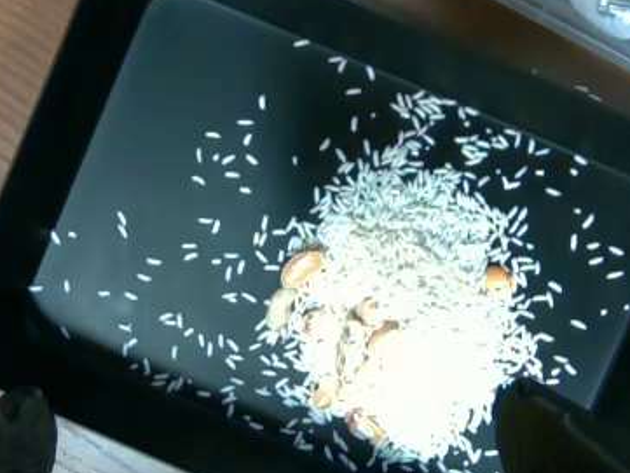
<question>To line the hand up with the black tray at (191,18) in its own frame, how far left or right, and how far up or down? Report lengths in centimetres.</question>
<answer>3.3 centimetres to the left, 3.9 centimetres up</answer>
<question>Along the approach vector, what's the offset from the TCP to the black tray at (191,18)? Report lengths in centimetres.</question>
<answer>Roughly 18.9 centimetres</answer>
